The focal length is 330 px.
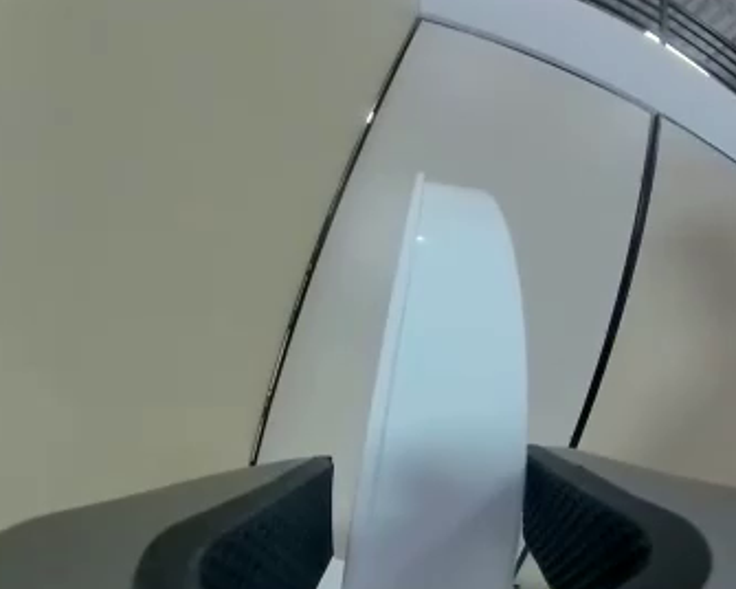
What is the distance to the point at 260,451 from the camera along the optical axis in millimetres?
906

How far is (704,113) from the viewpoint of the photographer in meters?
1.30

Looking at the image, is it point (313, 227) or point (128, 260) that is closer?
point (128, 260)

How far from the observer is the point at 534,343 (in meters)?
0.83

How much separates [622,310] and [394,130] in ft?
2.83

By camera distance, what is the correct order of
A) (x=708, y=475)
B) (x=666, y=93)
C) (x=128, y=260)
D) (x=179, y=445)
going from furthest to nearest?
(x=666, y=93)
(x=708, y=475)
(x=179, y=445)
(x=128, y=260)

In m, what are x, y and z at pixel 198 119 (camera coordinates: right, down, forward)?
(-0.186, -0.184, 0.323)

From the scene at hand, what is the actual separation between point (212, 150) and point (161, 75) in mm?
118

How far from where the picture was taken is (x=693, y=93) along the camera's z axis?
1315 mm

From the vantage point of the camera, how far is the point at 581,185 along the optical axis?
830 mm

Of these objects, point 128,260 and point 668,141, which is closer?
point 128,260

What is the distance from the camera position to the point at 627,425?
0.78 m

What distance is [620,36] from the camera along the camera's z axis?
138.5 centimetres

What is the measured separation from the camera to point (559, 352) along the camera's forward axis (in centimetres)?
82.3

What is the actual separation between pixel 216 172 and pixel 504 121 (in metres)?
0.83

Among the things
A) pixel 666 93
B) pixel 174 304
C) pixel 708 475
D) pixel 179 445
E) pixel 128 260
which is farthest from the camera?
pixel 666 93

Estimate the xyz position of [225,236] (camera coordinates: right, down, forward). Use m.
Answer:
(-0.206, -0.082, 0.468)

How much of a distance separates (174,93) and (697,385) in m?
1.43

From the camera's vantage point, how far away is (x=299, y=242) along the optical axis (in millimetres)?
771

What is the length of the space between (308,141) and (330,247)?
34.2cm

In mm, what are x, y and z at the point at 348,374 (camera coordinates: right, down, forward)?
(-56, 216, 888)

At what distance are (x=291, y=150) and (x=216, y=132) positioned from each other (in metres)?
0.21

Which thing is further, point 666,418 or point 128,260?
point 666,418
